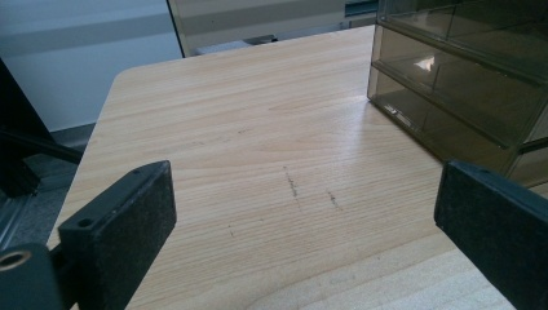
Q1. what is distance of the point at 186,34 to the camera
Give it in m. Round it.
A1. ~1.19 m

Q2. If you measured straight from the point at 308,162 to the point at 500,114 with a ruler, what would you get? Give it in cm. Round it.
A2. ~11 cm

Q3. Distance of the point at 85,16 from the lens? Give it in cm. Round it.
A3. ~102 cm

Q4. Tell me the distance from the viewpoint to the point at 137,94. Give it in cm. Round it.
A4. ~31 cm

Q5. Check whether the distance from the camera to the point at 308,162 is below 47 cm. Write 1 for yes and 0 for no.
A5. 1

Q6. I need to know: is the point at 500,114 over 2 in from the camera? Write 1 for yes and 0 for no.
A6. 1

